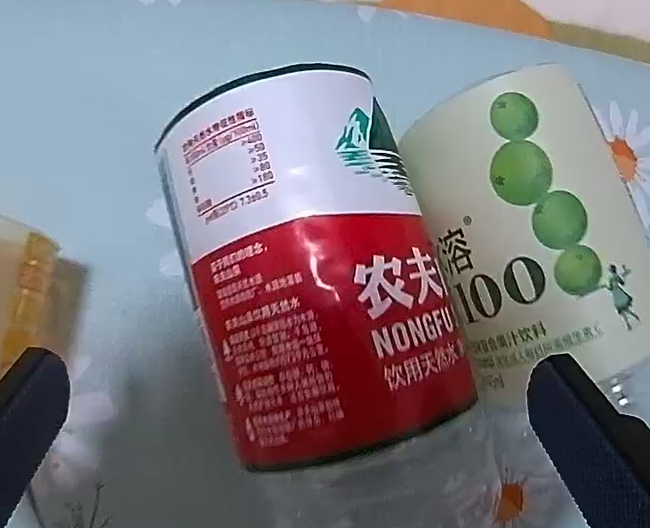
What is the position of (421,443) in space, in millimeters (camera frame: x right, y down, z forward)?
(21, 39, 113)

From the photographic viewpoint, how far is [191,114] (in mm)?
128

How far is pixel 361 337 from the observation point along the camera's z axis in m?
0.115

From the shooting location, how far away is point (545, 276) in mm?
129

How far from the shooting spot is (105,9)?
0.183 meters

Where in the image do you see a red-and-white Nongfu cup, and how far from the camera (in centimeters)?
(314, 268), 11.7 centimeters

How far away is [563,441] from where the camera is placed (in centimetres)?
9.7

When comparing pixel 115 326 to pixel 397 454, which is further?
pixel 115 326

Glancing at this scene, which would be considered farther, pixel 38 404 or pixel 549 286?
pixel 549 286

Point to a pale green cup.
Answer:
(545, 232)

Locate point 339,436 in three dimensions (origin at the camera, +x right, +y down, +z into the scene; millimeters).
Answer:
(3, 36, 112)

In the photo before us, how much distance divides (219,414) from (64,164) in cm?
9.8

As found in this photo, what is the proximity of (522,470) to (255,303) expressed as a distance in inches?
4.79

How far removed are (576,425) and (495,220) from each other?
0.195ft

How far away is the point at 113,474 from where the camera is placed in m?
0.156

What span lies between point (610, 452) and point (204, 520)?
4.95 inches

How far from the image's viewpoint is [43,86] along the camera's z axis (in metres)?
0.174

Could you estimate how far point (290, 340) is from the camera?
116mm

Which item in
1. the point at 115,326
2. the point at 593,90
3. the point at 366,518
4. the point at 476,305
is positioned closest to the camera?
the point at 366,518
